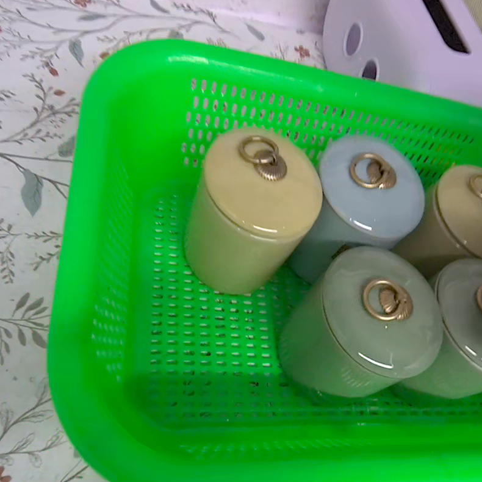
> Making a two-panel strip of the tea canister located at (x=258, y=191) and the yellow canister located at (x=474, y=221) arranged as they are in the photo, which panel goes on the right, the tea canister located at (x=258, y=191) or the yellow canister located at (x=474, y=221)? Answer in JSON.
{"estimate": "the yellow canister"}
> To bring the yellow canister located at (x=474, y=221) horizontally closer to the tea canister located at (x=258, y=191), is moving it rightward in the image the wrong way? Answer in JSON.
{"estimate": "yes"}
